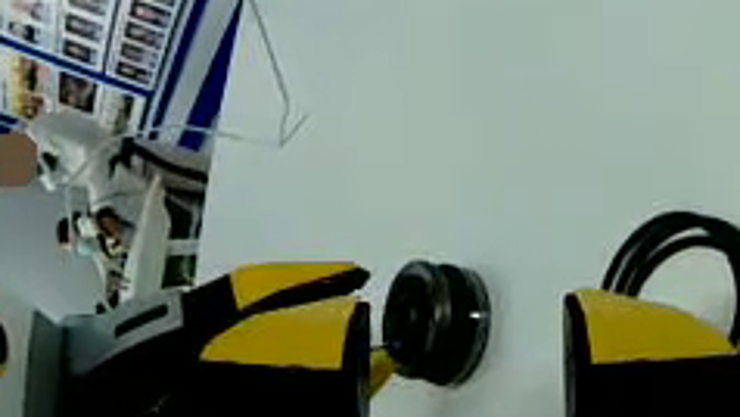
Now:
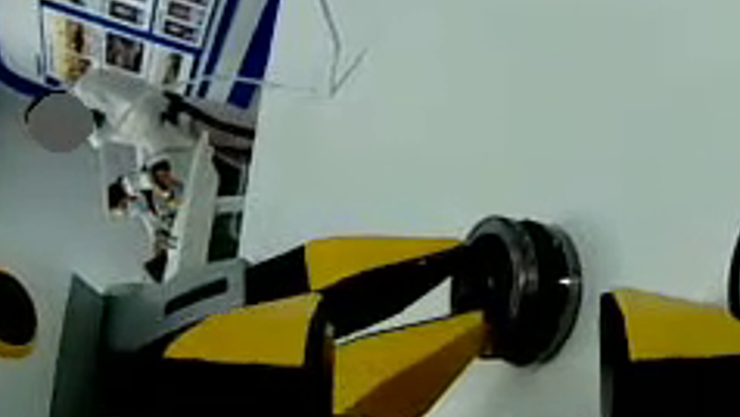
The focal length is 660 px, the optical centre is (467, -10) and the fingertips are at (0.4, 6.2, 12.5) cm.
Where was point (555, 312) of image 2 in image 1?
[467, 341]
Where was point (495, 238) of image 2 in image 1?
[418, 278]
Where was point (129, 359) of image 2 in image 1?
[84, 381]
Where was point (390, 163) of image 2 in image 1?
[334, 211]
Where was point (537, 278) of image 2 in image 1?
[451, 313]
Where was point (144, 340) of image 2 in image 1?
[95, 363]
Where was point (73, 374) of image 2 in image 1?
[39, 395]
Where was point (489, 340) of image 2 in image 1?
[406, 364]
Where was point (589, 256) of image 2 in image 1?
[496, 294]
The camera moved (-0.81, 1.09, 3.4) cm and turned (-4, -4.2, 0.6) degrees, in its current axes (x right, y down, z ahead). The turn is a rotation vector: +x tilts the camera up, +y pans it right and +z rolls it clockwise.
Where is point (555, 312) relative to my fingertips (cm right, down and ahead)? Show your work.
In image 1: (467, 341)
Lens distortion: too large to triangulate
Estimated depth: about 15.6 cm
Right of the camera: about 2.3 cm
Down from the camera: about 8.4 cm
Offset = (right, down, depth) - fingertips = (2.3, 8.4, 15.6) - (0.4, 6.2, 12.5) = (1.9, 2.2, 3.1) cm
If I closed now, would that point be between the fingertips? no
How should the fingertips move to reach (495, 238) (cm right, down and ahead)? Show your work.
In image 1: (418, 278)
Lens distortion: too large to triangulate
Estimated depth: about 17.3 cm
Right of the camera: about 0.8 cm
Down from the camera: about 6.8 cm
Offset = (right, down, depth) - fingertips = (0.8, 6.8, 17.3) - (0.4, 6.2, 12.5) = (0.4, 0.6, 4.8) cm
If I closed now, would that point be between the fingertips? no
